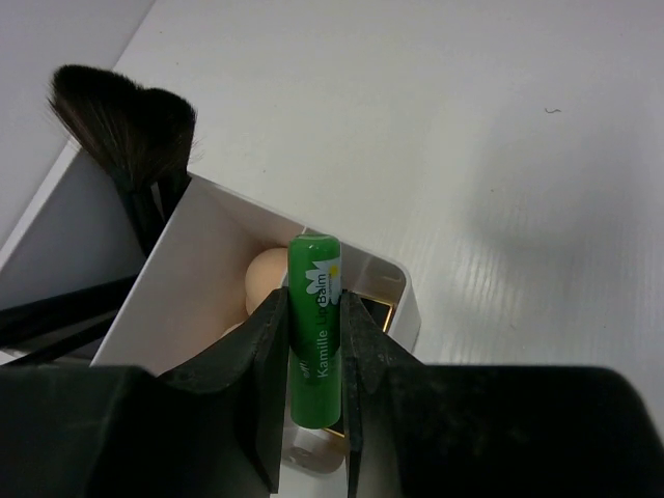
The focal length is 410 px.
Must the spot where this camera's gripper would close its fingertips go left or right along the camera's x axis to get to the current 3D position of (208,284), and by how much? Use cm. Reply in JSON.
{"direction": "left", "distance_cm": 5.8}

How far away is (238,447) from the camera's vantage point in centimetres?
6.3

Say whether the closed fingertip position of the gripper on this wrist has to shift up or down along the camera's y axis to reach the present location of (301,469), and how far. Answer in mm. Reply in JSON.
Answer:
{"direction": "down", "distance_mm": 67}

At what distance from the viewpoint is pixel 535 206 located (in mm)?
247

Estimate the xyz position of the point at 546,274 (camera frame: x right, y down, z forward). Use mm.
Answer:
(120, 14, 231)

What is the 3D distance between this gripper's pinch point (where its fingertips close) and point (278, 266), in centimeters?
6.6

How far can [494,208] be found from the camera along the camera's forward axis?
0.255 m

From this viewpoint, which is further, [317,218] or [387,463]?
[317,218]

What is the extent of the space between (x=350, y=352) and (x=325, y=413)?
5.8 centimetres

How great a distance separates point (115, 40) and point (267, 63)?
19.4cm

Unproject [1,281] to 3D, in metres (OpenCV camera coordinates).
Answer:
(-0.135, 0.013, 0.162)

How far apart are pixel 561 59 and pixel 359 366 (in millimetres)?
299

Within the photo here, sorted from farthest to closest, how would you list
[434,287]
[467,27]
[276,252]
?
[467,27] > [434,287] > [276,252]

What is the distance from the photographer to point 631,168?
0.240 m

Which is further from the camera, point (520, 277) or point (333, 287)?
point (520, 277)

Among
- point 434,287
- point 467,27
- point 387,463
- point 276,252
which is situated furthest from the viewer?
point 467,27

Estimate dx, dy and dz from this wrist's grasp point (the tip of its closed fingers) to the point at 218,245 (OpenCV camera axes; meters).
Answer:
(-0.052, -0.021, 0.054)

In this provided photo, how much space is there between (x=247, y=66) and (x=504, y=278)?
29.4cm

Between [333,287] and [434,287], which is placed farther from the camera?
[434,287]

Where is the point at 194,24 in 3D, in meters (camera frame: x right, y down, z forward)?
(-0.149, -0.238, 0.425)

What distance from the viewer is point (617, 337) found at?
0.209m

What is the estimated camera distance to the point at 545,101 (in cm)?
27.4

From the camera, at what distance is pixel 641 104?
0.254 metres

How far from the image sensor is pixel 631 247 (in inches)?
8.79

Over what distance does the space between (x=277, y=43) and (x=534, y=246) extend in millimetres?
291

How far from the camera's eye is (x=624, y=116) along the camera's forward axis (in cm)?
25.4

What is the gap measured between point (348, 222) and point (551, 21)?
214 mm
